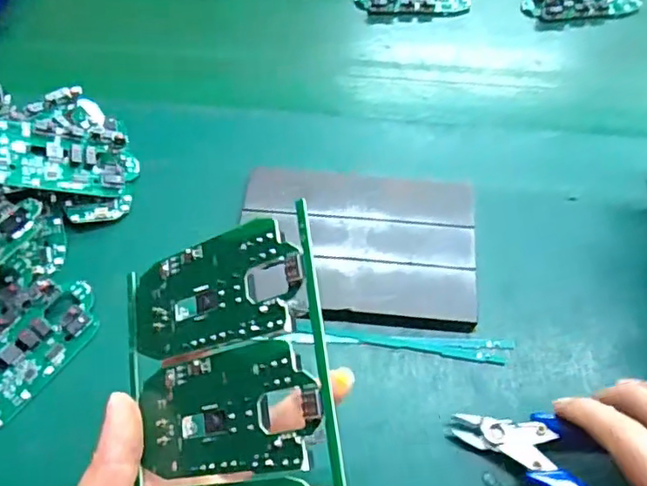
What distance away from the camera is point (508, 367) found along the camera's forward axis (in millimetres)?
337

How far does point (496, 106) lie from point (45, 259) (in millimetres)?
336

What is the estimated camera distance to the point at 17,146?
0.354 meters

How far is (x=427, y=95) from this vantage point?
0.449 meters

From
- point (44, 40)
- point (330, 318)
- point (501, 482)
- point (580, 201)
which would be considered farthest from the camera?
point (44, 40)

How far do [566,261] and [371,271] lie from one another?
123mm

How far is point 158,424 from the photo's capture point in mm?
246

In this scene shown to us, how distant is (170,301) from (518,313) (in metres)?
0.209

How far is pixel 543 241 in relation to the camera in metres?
0.371

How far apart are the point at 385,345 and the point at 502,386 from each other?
69mm

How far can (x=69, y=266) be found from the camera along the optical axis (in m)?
0.368

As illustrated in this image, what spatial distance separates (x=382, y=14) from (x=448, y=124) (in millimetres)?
131

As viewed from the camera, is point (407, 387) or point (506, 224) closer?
point (407, 387)

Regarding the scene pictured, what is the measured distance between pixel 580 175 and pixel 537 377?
0.145 metres

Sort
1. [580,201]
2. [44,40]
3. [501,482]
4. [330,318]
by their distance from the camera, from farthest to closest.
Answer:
[44,40]
[580,201]
[330,318]
[501,482]

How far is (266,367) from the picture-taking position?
215 mm

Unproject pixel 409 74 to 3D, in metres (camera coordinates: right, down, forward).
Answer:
(0.068, -0.133, 0.461)

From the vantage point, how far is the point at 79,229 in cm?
38.0

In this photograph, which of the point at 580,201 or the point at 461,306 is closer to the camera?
the point at 461,306

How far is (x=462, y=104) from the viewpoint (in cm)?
44.3

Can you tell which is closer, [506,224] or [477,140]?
[506,224]

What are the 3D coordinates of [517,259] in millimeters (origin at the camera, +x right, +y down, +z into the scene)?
(120, 10, 364)

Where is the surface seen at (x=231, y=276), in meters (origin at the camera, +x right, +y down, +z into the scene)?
(-0.037, 0.013, 0.235)
